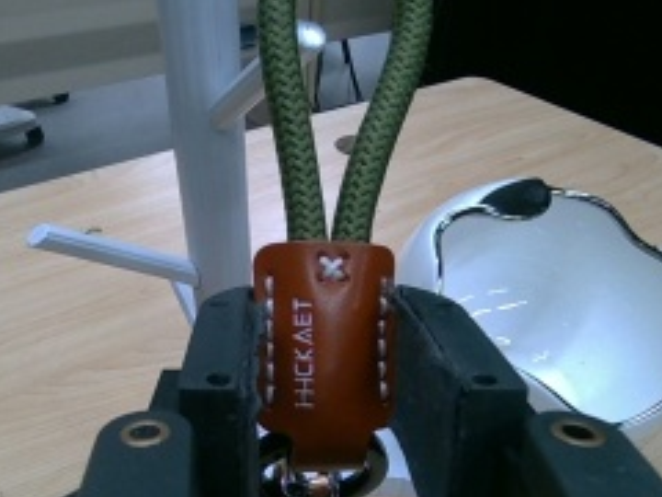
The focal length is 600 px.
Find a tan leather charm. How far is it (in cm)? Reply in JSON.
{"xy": [324, 283], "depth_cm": 9.4}
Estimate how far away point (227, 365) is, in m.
0.079
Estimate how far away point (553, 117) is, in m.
0.619
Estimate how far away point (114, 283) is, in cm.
40.7
